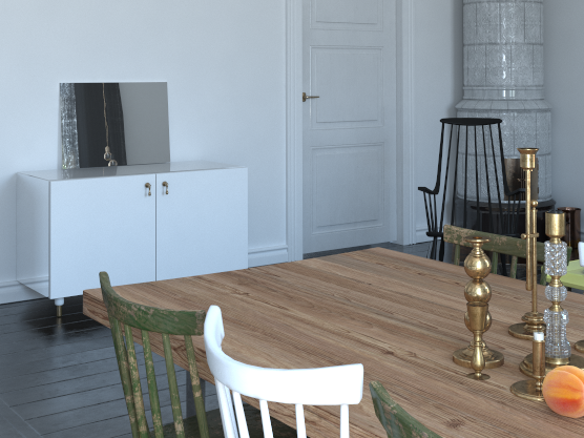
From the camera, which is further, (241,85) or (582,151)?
(582,151)

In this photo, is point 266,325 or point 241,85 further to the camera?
point 241,85

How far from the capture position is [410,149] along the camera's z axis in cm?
698

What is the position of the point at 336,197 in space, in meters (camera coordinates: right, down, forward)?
(0.32, -0.15, 6.74)

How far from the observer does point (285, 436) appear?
227 cm

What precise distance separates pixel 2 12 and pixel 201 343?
374 cm

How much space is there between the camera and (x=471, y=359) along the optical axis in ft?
6.14

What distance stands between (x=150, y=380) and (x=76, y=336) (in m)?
2.86

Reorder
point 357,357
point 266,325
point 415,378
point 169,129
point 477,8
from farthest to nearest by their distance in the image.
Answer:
point 477,8, point 169,129, point 266,325, point 357,357, point 415,378

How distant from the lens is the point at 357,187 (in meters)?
6.83

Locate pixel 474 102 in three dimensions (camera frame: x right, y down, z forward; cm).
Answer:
(136, -86, 684)

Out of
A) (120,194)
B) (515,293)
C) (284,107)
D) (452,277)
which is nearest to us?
(515,293)

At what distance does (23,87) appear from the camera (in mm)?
5292

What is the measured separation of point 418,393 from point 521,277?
439cm

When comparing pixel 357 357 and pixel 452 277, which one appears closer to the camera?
pixel 357 357

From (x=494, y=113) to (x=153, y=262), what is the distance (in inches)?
112

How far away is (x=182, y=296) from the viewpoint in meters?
2.45

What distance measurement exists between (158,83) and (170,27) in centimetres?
36

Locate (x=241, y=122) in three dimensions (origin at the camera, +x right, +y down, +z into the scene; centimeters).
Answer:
(-34, -64, 614)

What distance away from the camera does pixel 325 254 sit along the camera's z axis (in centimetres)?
672

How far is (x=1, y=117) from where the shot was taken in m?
5.25

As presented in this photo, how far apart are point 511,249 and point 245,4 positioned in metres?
3.79

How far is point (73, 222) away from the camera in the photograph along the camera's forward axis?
4.99 m
